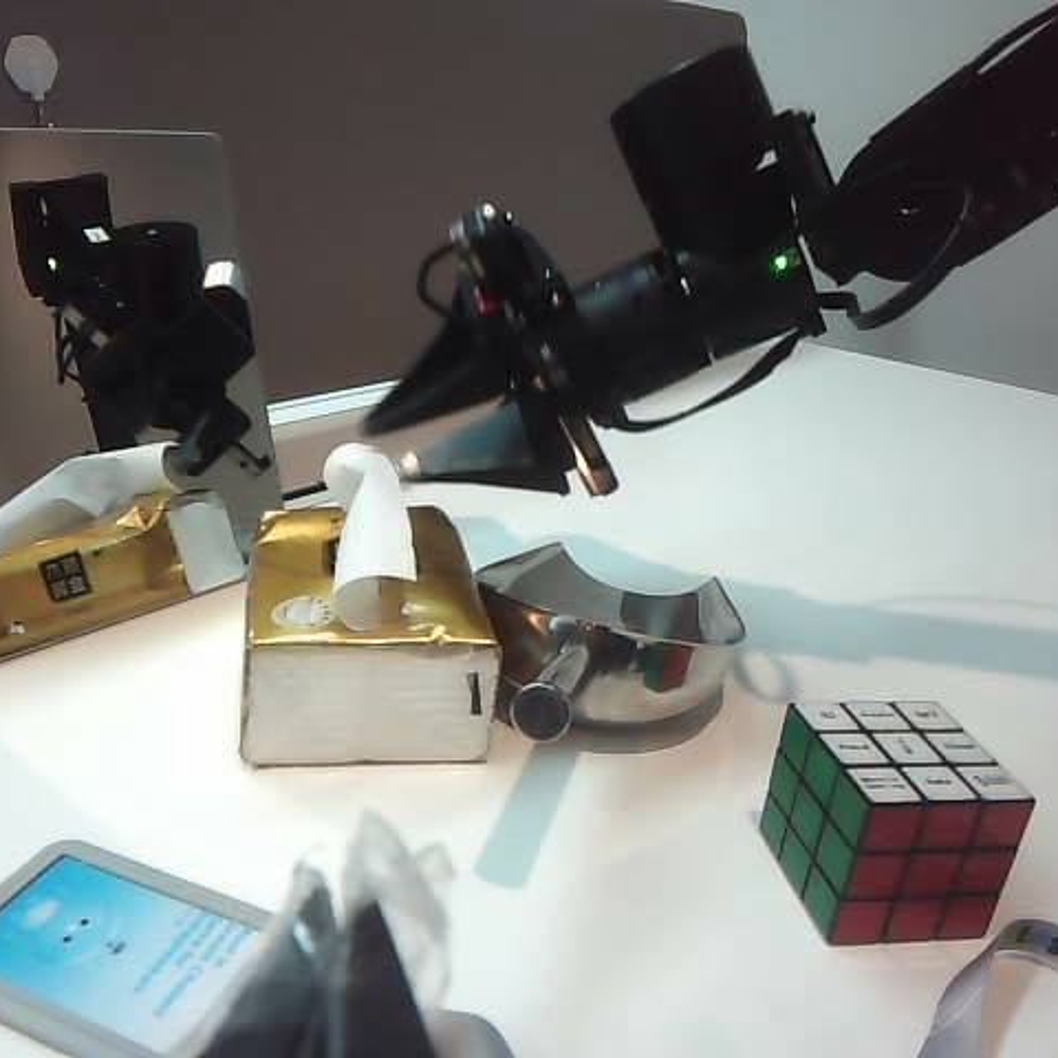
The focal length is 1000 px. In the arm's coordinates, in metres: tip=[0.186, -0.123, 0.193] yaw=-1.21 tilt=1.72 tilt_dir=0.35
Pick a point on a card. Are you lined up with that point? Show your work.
Card: at (98, 946)
Spot straight below the gripper: below the image
Offset right in the image ≈ -0.096 m
Offset up in the image ≈ 0.169 m
Image right, in the arm's axes = (cos(yaw), sin(yaw)) = (cos(-1.21), sin(-1.21)) = (0.353, -0.936)
Image up, in the arm's axes = (-sin(yaw), cos(yaw)) = (0.936, 0.353)
Move = offset right · image right + offset up · image up = -0.096 · (0.353, -0.936) + 0.169 · (0.936, 0.353) = (0.124, 0.150) m
Goal = tip + move = (0.186, -0.123) + (0.124, 0.150) = (0.310, 0.027) m
Length of the move = √(0.124² + 0.150²) = 0.195 m
Lined up (within 0.02 m)? 0.195 ≥ 0.02, so no
